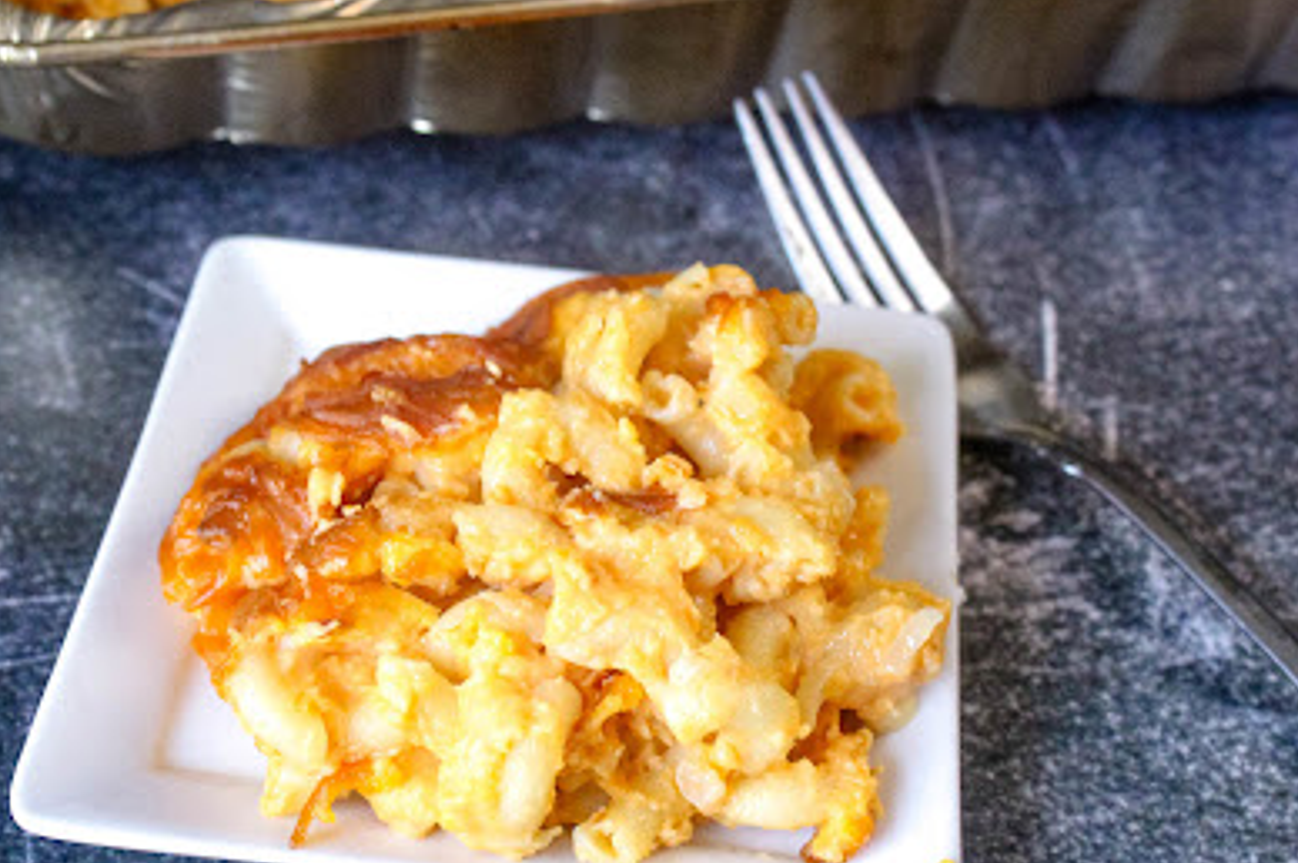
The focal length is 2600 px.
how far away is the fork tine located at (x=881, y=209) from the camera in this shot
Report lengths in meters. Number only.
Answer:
0.446
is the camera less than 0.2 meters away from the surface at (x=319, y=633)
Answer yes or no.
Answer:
no
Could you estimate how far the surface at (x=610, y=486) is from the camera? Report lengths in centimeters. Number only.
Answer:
36.1
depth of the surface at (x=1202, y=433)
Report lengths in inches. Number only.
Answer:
17.1
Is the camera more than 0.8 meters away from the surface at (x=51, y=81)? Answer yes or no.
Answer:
no
